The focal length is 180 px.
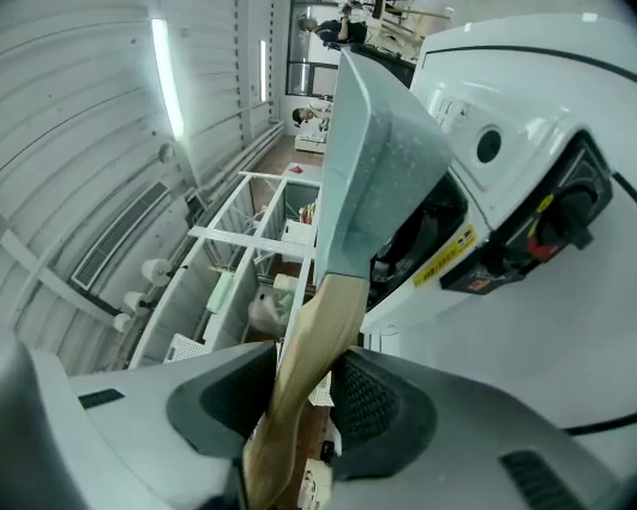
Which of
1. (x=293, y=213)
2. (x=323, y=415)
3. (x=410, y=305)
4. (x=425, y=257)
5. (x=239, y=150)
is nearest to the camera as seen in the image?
(x=425, y=257)

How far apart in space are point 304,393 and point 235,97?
3884 mm

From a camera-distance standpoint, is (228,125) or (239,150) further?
(239,150)

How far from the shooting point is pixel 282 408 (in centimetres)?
7.4

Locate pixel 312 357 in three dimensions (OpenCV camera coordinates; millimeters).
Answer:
(-2, 46, 77)

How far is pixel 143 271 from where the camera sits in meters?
1.026

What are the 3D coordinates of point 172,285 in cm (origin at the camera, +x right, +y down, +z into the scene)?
(-95.0, 20.0, 97.2)

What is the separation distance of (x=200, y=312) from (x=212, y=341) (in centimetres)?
68.7

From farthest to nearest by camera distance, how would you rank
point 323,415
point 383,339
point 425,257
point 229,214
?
point 229,214 → point 323,415 → point 383,339 → point 425,257

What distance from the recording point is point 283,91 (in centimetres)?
339.2

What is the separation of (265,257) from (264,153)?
122.53 inches

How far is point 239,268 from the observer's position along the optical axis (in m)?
1.112

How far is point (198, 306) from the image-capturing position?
1.303m

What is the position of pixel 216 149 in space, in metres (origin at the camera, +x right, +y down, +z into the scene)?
(-1.603, -1.690, 2.393)

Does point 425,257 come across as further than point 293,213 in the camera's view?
No

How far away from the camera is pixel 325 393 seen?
0.756 meters

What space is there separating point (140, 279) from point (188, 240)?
0.689 m

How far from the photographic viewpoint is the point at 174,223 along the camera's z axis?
161.2 centimetres

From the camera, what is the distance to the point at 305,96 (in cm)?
346.6

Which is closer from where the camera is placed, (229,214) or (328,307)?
(328,307)

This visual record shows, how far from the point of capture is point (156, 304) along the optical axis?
1.027m

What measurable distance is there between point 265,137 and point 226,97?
1.245 metres

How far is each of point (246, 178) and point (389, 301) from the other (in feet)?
6.477
